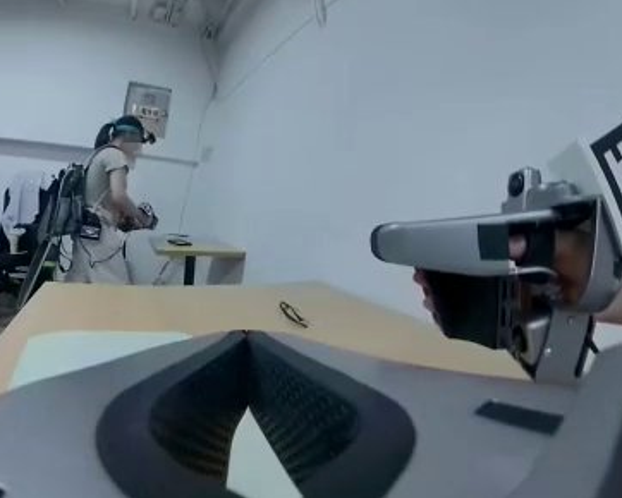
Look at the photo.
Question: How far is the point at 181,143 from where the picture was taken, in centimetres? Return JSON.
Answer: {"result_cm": 236}

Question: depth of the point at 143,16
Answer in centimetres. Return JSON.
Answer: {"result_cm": 173}

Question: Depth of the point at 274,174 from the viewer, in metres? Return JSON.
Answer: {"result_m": 1.49}

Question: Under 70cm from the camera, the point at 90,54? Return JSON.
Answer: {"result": false}

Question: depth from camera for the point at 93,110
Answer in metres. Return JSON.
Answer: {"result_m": 1.72}

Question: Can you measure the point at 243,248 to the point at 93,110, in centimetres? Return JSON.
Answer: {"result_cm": 208}

